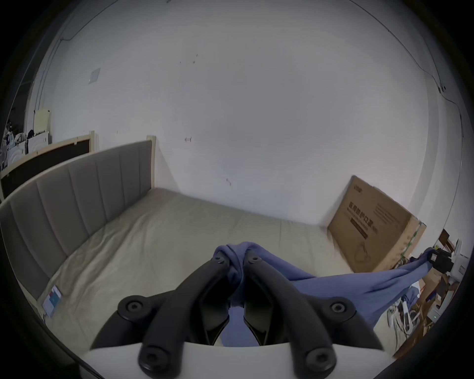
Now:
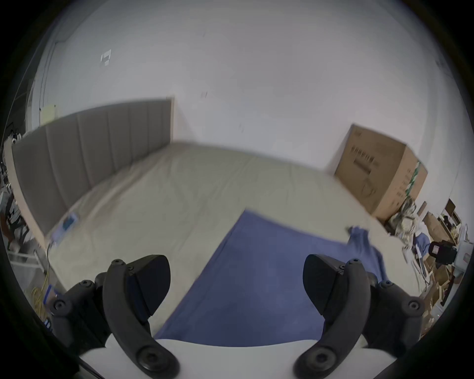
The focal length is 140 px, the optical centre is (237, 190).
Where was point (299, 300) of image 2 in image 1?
out of view
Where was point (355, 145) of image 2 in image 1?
[354, 202]
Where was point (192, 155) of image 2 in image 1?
[170, 217]
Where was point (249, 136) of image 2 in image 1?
[237, 191]
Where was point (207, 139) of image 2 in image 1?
[191, 189]
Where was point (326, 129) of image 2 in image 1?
[324, 183]
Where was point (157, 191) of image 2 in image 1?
[130, 280]
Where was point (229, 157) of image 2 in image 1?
[213, 221]
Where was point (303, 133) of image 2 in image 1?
[299, 189]
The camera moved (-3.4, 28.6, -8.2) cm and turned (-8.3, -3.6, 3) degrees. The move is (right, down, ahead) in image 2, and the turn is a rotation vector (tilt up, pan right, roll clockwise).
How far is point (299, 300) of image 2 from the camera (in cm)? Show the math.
In image 1: out of view, so can't triangulate
Depth ≈ 23.7 cm
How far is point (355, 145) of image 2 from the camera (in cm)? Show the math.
In image 1: (354, 202)
Lens distortion: too large to triangulate
Depth ≈ 82.6 cm
